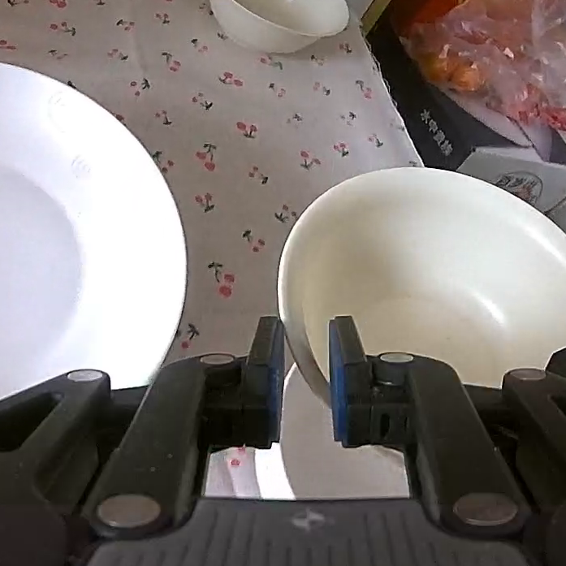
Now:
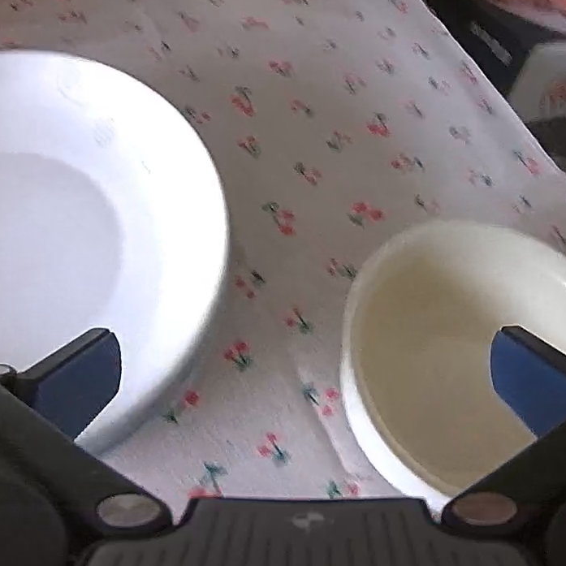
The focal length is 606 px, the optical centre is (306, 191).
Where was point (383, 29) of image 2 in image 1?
[346, 112]
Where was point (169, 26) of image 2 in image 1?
[153, 63]
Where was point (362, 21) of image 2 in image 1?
[328, 98]
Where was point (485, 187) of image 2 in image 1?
hidden
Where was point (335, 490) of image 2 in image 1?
hidden
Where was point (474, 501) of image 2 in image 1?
on the gripper
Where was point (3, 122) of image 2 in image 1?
out of view
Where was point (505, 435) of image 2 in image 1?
hidden
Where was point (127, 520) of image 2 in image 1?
on the gripper
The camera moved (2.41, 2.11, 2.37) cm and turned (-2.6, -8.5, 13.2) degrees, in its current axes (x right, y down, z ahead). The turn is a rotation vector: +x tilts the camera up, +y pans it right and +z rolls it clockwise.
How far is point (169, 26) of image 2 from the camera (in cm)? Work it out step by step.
Same point in image 1: (153, 63)
Lens distortion: too large to triangulate
Depth by eye ≈ 35.9 cm
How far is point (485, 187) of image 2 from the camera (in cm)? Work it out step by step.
Same point in image 1: hidden, so can't triangulate
Depth by eye ≈ 32.2 cm
